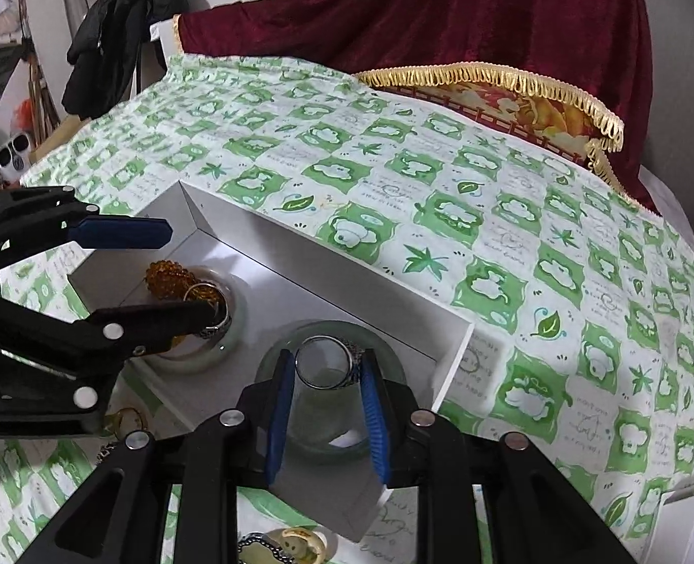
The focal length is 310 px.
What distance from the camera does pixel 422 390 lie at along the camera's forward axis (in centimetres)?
14.2

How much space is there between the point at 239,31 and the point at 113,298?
0.426 meters

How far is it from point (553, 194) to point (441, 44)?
0.215 metres

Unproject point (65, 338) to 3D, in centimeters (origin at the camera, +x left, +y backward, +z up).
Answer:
(8.9, -6.8, -1.8)

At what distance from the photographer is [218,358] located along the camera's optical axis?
0.484 ft

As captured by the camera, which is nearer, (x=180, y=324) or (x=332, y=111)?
(x=180, y=324)

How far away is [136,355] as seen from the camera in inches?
3.69

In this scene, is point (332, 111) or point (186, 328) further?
point (332, 111)

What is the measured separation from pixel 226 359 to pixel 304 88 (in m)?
0.359

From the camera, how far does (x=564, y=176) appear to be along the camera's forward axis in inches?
10.32

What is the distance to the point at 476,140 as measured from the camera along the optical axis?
280 mm

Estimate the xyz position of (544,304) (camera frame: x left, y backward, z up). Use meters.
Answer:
(-0.128, -0.171, -0.014)

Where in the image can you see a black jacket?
[121,27]

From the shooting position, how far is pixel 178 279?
150mm

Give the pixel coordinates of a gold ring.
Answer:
[304,544]

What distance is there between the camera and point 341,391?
0.136 m

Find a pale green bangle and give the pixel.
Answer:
(329, 407)

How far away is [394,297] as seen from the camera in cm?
13.3

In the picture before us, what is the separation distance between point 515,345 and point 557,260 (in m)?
0.087
